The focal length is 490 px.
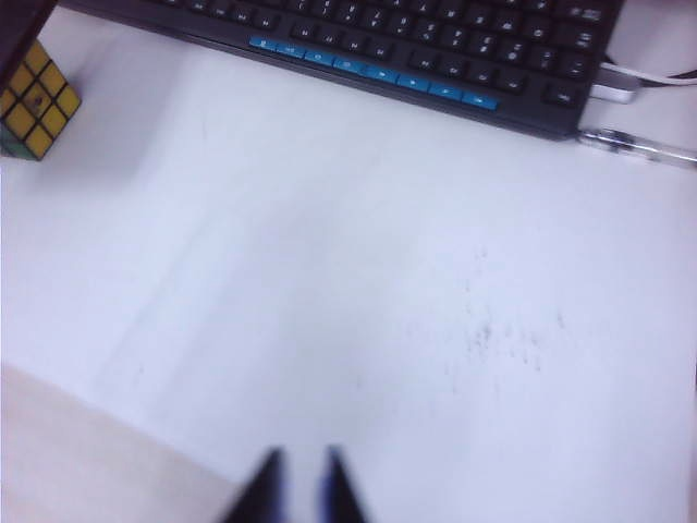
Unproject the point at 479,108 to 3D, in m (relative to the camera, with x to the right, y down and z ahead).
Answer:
(0.079, -0.096, 0.315)

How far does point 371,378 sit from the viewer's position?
0.248 metres

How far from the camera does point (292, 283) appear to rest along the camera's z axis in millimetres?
279

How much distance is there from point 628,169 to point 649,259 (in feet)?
0.206

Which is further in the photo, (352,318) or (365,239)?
(365,239)

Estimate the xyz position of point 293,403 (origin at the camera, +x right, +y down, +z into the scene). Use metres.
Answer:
(-0.030, 0.071, 0.244)

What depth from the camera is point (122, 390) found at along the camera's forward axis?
0.253 metres

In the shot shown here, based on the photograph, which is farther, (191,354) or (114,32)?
(114,32)

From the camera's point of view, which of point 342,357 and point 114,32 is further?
point 114,32

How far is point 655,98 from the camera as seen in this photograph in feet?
1.061

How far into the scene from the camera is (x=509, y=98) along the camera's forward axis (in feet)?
1.030

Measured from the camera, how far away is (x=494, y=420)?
9.20 inches

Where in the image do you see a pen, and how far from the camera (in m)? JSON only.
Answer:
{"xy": [637, 147], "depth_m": 0.304}

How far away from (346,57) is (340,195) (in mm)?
104

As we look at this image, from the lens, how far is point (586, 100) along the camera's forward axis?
30.8cm

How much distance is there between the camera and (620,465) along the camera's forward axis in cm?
22.0

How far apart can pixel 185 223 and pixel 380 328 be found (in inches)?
5.42

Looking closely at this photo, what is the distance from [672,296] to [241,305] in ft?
0.751
